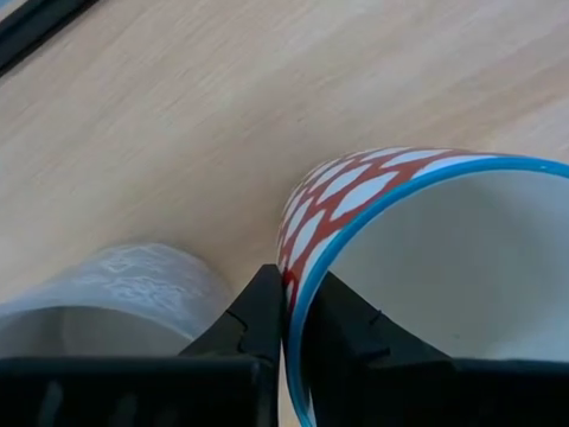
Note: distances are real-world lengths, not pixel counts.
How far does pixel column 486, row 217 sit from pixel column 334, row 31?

approximately 10 cm

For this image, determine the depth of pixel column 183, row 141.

approximately 17 cm

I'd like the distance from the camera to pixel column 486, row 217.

approximately 14 cm

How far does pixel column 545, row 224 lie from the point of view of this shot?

approximately 12 cm

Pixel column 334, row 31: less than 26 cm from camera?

yes

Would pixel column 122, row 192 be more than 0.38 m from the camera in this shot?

no

